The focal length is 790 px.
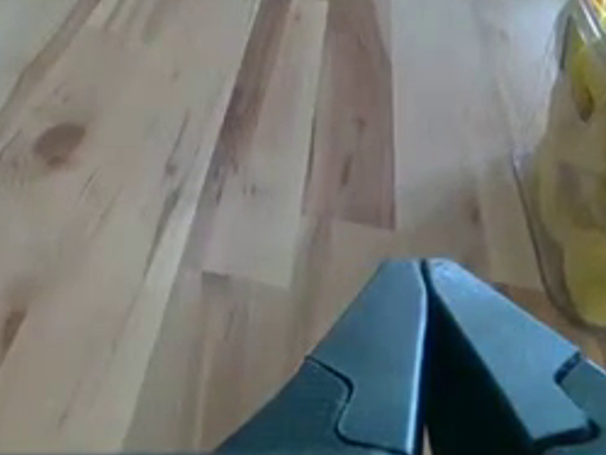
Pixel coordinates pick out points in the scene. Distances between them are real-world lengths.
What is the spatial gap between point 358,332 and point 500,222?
1.023 feet

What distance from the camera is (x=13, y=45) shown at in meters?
0.40

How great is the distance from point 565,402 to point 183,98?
1.154 feet

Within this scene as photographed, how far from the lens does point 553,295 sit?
13.68 inches

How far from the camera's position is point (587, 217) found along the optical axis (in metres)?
0.33

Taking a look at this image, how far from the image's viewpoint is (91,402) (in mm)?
259

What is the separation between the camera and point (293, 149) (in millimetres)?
387

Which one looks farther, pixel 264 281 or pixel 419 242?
pixel 419 242

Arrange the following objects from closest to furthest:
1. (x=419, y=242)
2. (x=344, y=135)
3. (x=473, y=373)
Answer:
(x=473, y=373), (x=419, y=242), (x=344, y=135)

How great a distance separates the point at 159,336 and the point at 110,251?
45mm

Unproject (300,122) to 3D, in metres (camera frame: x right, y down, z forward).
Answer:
(-0.001, -0.054, 0.408)

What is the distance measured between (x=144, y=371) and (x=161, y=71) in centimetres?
19.3

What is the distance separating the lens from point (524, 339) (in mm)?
79

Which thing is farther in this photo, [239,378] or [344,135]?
[344,135]

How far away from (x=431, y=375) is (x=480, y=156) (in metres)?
0.35

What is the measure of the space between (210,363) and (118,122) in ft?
0.47

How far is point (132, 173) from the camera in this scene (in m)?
0.35

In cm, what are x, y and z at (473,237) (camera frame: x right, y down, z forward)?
(8.0, 0.4, 36.7)

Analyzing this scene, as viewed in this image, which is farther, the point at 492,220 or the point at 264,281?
the point at 492,220

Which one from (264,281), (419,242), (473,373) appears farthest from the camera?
(419,242)

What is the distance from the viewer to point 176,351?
281mm

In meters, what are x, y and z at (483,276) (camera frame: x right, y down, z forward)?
(0.079, 0.021, 0.347)

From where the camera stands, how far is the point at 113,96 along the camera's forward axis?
1.269 ft
